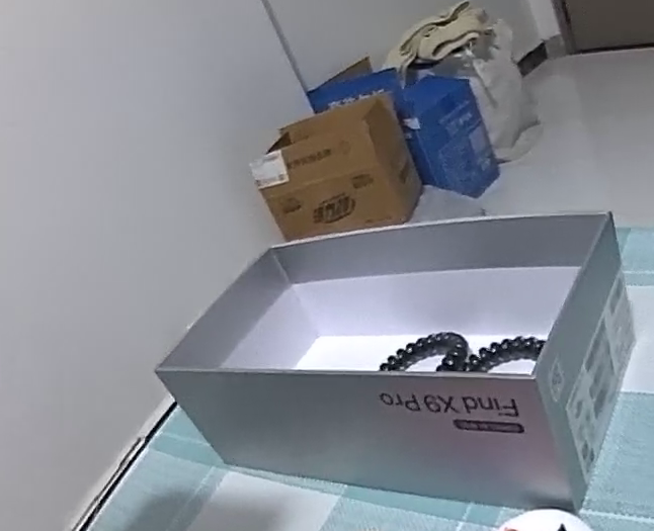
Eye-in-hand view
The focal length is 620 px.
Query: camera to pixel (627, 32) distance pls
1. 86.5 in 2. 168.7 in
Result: 1. 86.5 in
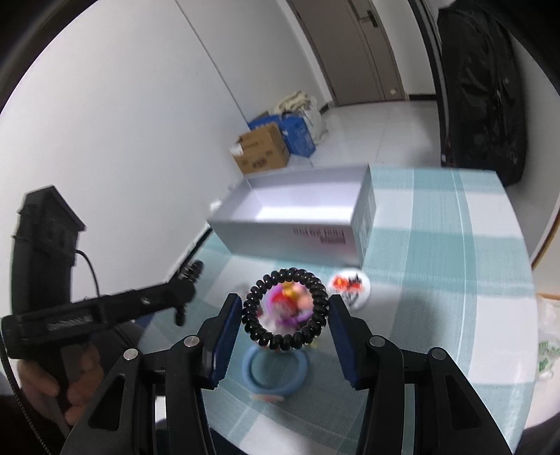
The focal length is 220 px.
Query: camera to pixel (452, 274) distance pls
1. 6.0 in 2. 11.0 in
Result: 1. 6.0 in
